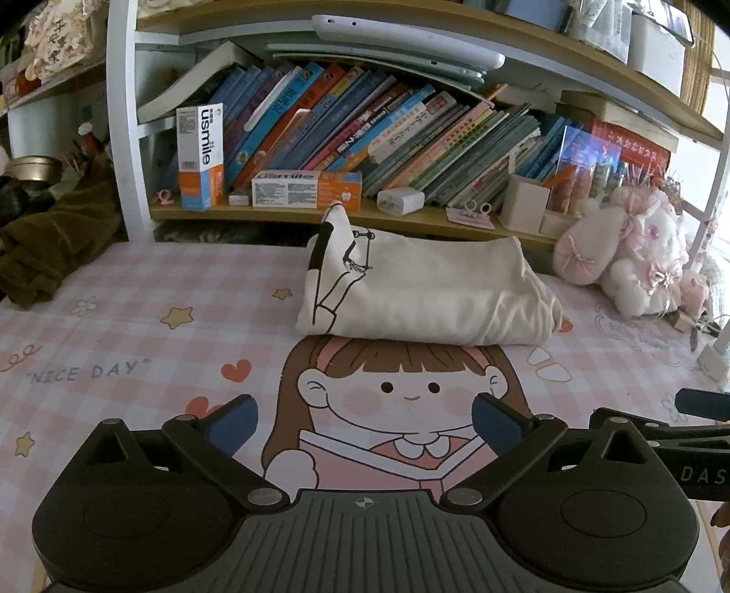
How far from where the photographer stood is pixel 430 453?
0.683ft

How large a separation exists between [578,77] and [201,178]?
1.881 ft

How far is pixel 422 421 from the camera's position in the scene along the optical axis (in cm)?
23.0

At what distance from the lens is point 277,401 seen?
233mm

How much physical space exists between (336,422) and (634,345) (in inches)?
14.23

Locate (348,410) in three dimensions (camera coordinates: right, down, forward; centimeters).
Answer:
(-1.2, 6.9, 23.2)

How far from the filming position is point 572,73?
0.350 m

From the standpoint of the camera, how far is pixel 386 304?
0.865ft

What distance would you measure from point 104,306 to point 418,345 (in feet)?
1.104

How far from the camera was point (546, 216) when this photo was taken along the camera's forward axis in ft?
1.383

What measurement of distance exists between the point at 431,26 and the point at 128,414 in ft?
1.770

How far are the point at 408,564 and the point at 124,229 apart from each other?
0.553 metres

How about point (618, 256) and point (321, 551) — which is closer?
point (321, 551)

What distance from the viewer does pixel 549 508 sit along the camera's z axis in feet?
0.163

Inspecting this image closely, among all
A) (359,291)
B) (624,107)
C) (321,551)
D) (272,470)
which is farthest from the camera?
(624,107)

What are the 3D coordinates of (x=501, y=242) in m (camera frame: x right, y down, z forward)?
(0.155, -0.081, 0.361)

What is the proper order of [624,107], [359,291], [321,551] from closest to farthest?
[321,551], [359,291], [624,107]

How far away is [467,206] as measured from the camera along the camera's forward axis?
1.486ft

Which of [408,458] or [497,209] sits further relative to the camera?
[497,209]

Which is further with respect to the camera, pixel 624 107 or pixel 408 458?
pixel 624 107

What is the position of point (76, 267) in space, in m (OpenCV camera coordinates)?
(-0.399, -0.062, 0.338)

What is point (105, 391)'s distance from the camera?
0.212m

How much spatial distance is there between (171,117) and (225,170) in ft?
0.447
